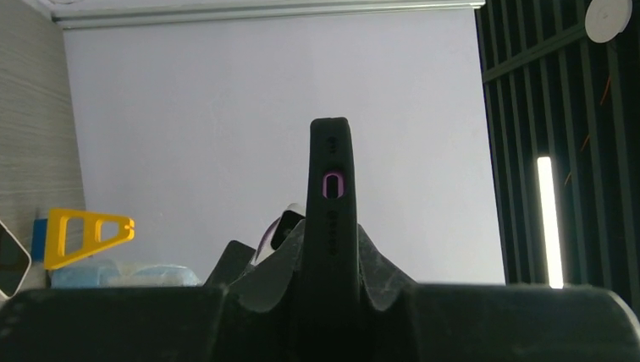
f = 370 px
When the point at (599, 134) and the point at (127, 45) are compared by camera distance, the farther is the point at (599, 134).
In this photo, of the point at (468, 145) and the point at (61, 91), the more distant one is the point at (468, 145).
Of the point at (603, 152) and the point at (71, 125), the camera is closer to the point at (71, 125).
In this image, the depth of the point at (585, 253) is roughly 2.006 meters.
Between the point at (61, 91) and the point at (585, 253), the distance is 2.460 meters.
